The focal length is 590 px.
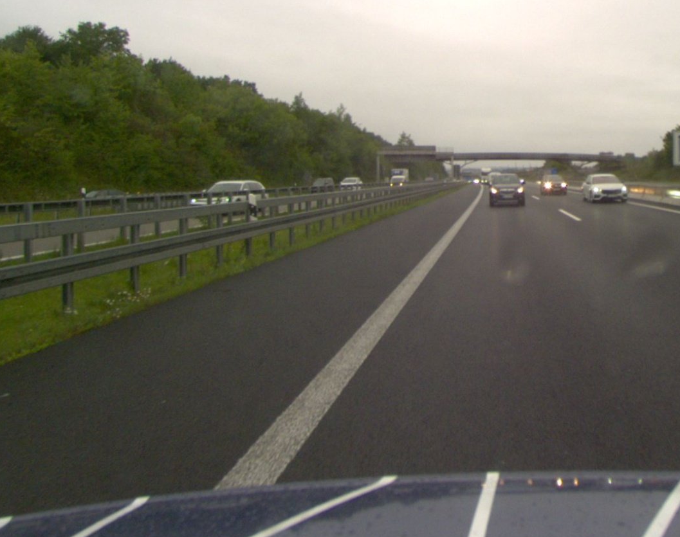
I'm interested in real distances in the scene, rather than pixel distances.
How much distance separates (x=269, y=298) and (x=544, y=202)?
24.9 metres

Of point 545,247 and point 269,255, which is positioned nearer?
point 545,247

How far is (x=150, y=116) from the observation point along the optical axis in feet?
209

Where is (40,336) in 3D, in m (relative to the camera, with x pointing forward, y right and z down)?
(7.34, -2.93, 0.62)

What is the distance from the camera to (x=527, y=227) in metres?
17.0

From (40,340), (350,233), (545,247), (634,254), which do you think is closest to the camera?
(40,340)

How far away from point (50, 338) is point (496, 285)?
5491mm

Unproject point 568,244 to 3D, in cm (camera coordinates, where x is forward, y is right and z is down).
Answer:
(1277, 529, -48)

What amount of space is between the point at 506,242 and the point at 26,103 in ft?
157

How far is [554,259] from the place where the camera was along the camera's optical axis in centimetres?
1082

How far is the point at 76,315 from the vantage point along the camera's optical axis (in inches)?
363

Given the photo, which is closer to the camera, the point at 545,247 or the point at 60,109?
the point at 545,247

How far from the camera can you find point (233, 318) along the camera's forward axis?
8079 mm

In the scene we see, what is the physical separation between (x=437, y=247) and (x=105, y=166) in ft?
146

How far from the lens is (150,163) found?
55426 millimetres

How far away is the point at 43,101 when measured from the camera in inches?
2034

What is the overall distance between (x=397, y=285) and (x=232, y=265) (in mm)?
4789

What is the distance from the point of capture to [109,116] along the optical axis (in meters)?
53.8

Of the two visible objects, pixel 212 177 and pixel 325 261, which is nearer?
pixel 325 261

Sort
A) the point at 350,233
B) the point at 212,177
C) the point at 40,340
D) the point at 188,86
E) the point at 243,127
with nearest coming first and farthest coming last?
the point at 40,340 → the point at 350,233 → the point at 212,177 → the point at 188,86 → the point at 243,127

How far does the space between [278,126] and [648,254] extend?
67.4 m

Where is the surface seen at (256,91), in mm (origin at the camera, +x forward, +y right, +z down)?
(79338, -10008, -23154)

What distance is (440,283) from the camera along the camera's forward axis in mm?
9138
